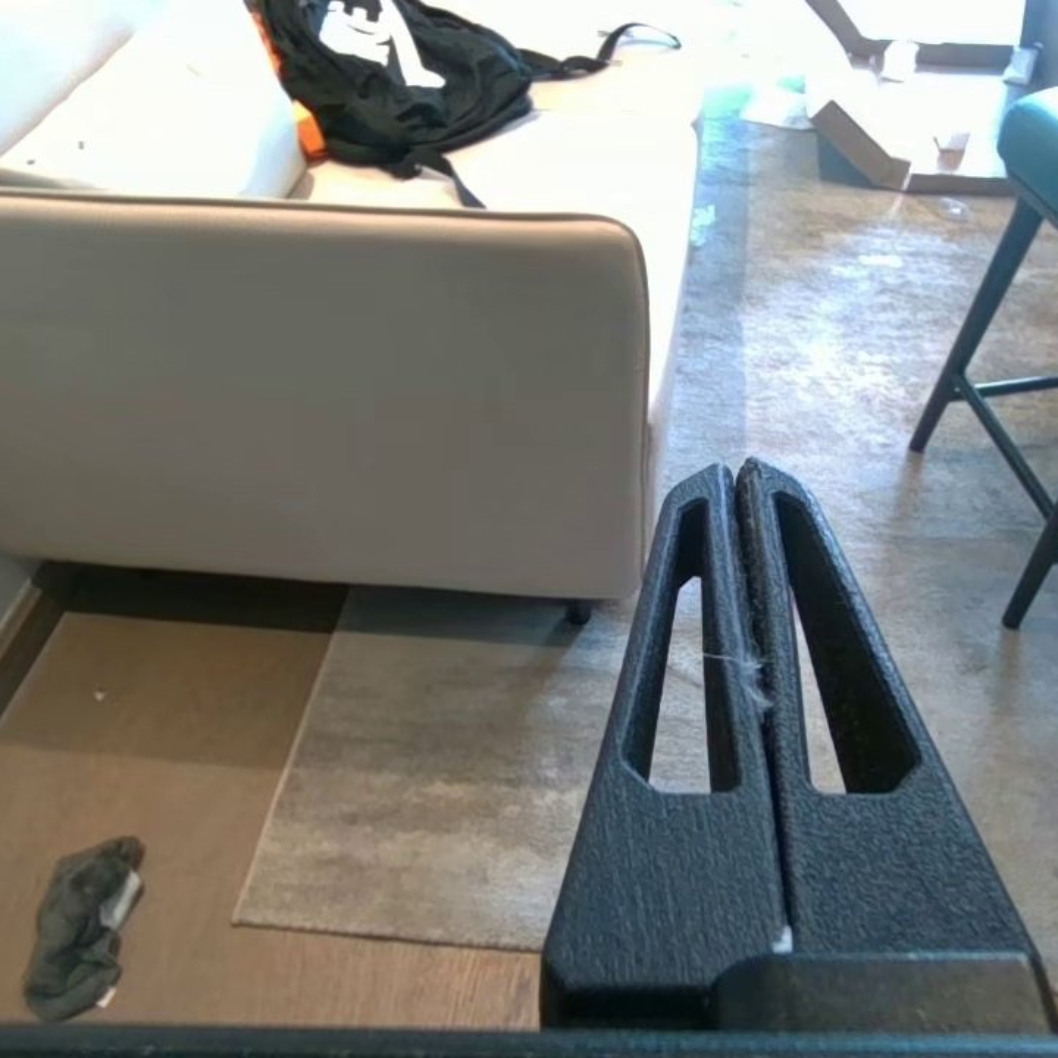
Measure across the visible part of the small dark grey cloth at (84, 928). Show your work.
Real size: about 9.8 cm
Edges: (36, 916), (120, 937)
Size in the image = sqrt((120 - 36)^2 + (937 - 916)^2) = 87 px
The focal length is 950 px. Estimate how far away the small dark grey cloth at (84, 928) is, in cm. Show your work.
Distance = focal length * real size / size in the image = 950 * 9.8 / 87 = 107.0 cm
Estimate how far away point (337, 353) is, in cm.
91.8
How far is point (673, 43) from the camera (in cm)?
167.1
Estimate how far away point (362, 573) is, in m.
1.19
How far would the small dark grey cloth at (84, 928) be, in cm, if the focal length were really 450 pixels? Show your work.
Distance = focal length * real size / size in the image = 450 * 9.8 / 87 = 50.7 cm
